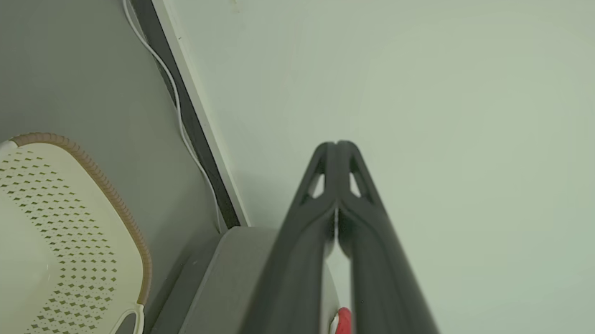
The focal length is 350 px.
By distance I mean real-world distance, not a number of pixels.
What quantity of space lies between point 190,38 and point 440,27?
12.28 inches

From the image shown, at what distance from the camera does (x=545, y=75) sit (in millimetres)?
350

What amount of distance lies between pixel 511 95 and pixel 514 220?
16.6 cm

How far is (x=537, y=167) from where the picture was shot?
394mm

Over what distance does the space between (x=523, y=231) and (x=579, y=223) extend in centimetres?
7.4

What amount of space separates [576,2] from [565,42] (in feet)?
0.14

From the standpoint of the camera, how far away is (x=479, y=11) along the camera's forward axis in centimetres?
33.3

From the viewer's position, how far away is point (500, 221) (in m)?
0.45

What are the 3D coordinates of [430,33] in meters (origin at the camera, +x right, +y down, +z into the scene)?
(0.141, -0.143, 0.354)

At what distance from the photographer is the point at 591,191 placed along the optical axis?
40.9 centimetres

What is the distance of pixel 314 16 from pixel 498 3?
19.9 centimetres

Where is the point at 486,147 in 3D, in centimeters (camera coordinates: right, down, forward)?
(23.4, -2.4, 41.6)

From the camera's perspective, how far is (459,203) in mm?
470

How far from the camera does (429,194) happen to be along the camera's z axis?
0.48 m

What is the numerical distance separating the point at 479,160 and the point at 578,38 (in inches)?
6.75

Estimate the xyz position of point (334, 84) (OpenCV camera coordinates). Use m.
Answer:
(0.047, -0.102, 0.428)

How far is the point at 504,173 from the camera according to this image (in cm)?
41.9

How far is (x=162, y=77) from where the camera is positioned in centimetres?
46.3
